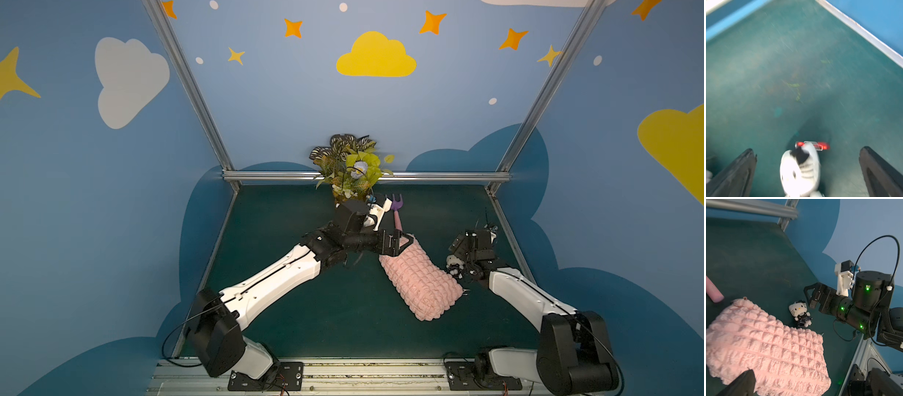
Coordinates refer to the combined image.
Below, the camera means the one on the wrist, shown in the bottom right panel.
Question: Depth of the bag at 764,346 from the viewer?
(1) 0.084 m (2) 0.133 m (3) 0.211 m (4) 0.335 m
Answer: 3

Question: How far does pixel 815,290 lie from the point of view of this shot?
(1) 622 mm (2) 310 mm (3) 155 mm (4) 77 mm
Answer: 2

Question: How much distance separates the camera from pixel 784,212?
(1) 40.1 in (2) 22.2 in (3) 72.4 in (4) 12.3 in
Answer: 2

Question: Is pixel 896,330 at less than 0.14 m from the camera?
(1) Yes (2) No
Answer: 2

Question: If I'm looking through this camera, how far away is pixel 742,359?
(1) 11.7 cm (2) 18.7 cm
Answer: 2

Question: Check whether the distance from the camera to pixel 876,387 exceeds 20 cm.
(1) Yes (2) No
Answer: 2

